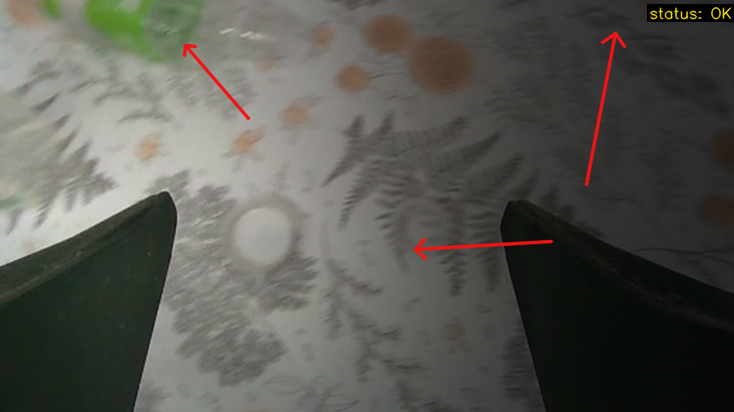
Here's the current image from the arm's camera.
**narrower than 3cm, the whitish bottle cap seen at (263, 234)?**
no

